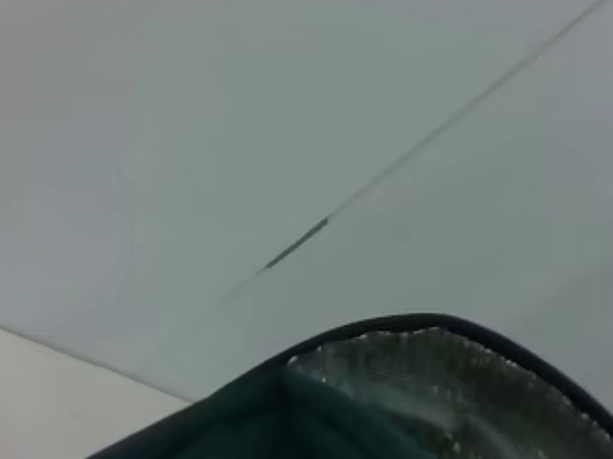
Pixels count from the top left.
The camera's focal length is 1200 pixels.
The camera sees the point at (135, 119) at a depth of 51 cm.
The point at (91, 387) and the point at (135, 119) sit about 19 cm from each other.
The camera is separated from the point at (168, 107) by 52 cm.
From the lens, the point at (495, 205) is about 78 cm away.
